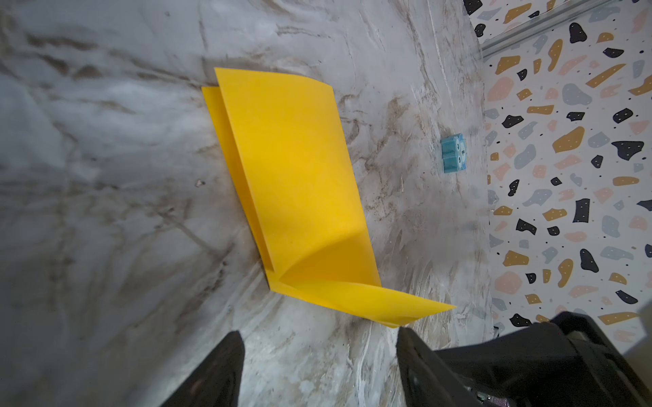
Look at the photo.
In image terms, which way, right or left, should the gripper shift to go from the bright yellow-orange creased paper plane over to the small ribbed blue cube at (x=453, y=144)?
right
After rotating this photo by 360 degrees, is the bright yellow-orange creased paper plane to the left or right of the small ribbed blue cube at (x=453, y=144)?
left
Would the small ribbed blue cube at (x=453, y=144) need a longer hook than the bright yellow-orange creased paper plane to pull it in to the camera?
yes
